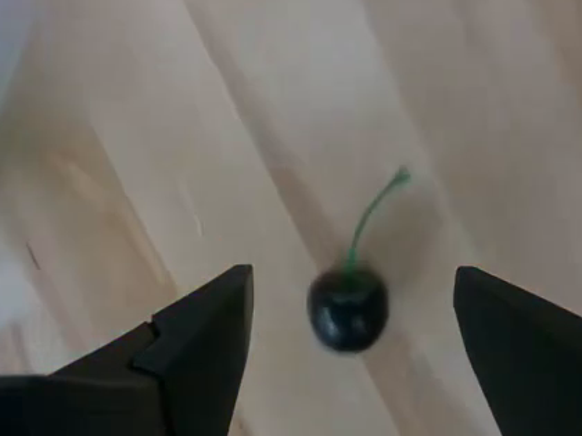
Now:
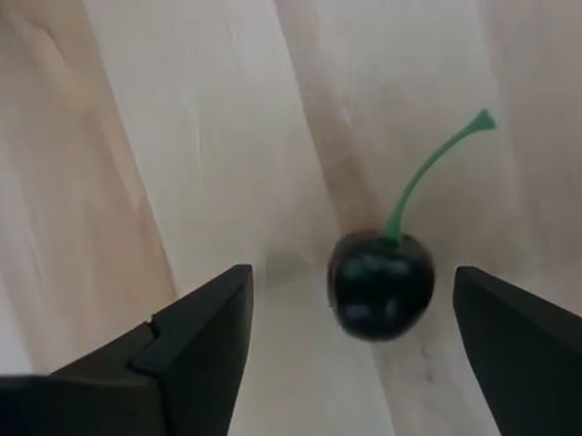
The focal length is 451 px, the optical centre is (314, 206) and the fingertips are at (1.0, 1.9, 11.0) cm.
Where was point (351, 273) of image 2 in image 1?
[325, 303]
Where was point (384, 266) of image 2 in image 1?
[347, 296]
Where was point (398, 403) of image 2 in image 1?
[392, 400]
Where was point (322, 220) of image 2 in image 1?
[301, 263]
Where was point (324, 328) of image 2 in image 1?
[316, 348]
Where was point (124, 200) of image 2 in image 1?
[150, 276]
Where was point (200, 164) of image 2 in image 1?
[201, 235]
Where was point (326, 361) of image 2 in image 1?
[318, 374]
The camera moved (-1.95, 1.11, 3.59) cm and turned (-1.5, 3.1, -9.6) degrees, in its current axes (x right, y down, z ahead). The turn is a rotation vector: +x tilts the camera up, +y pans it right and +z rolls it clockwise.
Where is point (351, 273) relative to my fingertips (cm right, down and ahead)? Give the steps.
Same point in image 1: (325, 303)
Lens distortion: small
Without the rotation = (325, 303) rotated by (1.5, -3.1, 9.6) degrees = (285, 289)
Disparity in x = 285 - 351 = -66 px
Pixels from centre = 285 - 314 = -29 px
Depth = (focal length · move right - pixels from centre · move ahead) / disparity = (451 · (-1.95) - (-29) · 3.59) / (-66) = (-879.45 - (-104.11)) / (-66) = -775.34 / (-66) = 11.7 cm
Right of the camera = (x - centre x) · depth / focal length = (351 - 314) · 11.7 / 451 = 1.0 cm
Down from the camera = (y - centre y) · depth / focal length = (273 - 206) · 11.7 / 451 = 1.7 cm
Offset = (right, down, depth) - fingertips = (1.0, 1.7, 11.7) - (1.0, 1.9, 11.0) = (0.0, -0.2, 0.7) cm
Between the fingers? maybe
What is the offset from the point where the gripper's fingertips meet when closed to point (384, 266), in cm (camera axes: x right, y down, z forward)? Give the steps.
Same point in image 1: (347, 296)
Lens distortion: small
Without the rotation = (347, 296) rotated by (1.5, -3.1, 9.6) degrees = (308, 286)
Disparity in x = 308 - 384 = -76 px
Pixels from centre = 308 - 314 = -6 px
Depth = (focal length · move right - pixels from centre · move ahead) / disparity = (451 · (-1.95) - (-6) · 3.59) / (-76) = (-879.45 - (-21.54)) / (-76) = -857.91 / (-76) = 11.3 cm
Right of the camera = (x - centre x) · depth / focal length = (384 - 314) · 11.3 / 451 = 1.8 cm
Down from the camera = (y - centre y) · depth / focal length = (266 - 206) · 11.3 / 451 = 1.5 cm
Offset = (right, down, depth) - fingertips = (1.8, 1.5, 11.3) - (1.0, 1.9, 11.0) = (0.8, -0.4, 0.3) cm
Between the fingers? yes
